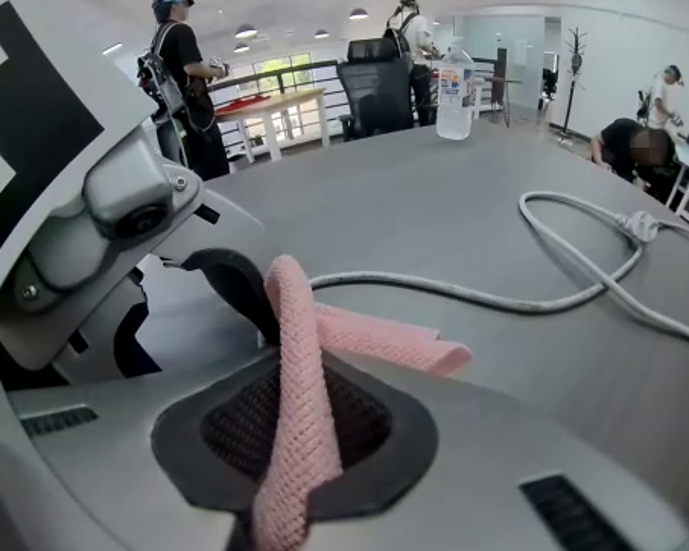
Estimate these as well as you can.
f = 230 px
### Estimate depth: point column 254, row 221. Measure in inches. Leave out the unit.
4.2

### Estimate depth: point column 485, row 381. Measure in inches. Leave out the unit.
5.2

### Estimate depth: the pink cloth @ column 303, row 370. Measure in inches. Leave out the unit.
3.3

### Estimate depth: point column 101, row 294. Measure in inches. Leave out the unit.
2.3

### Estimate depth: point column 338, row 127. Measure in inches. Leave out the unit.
103.1

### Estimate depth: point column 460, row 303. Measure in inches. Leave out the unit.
6.8

